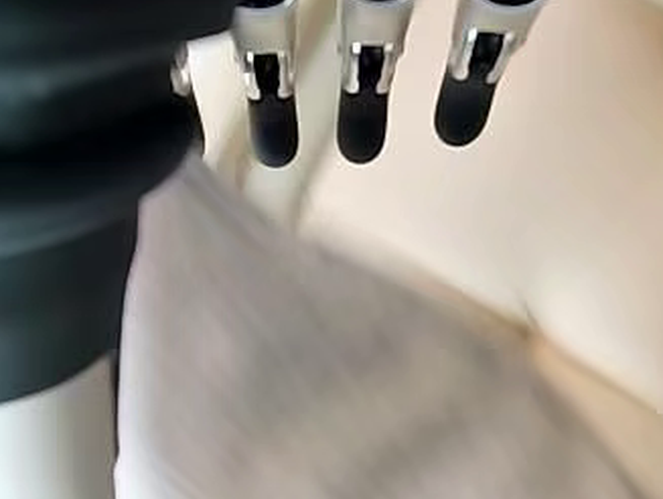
(1) What is the depth value of the spot at pixel (80, 203) (cm)?
Solution: 5.3 cm
(2) Give me the depth of the spot at pixel (33, 429). Answer in cm.
Solution: 6.2 cm
(3) How much is the distance from the spot at pixel (534, 5) to the spot at pixel (31, 424) (cm)?
Solution: 12.2 cm
(4) What depth does the camera see the spot at pixel (518, 13) at (cm)?
Solution: 13.8 cm
(5) Compared with the spot at pixel (31, 424), is the spot at pixel (534, 5) closer to the camera?
Solution: No
(6) I want to know how far the spot at pixel (116, 313) is from the camera. Answer in cm.
Solution: 6.7 cm
(7) Distance of the spot at pixel (106, 412) from the lens (cm)?
Solution: 7.1 cm
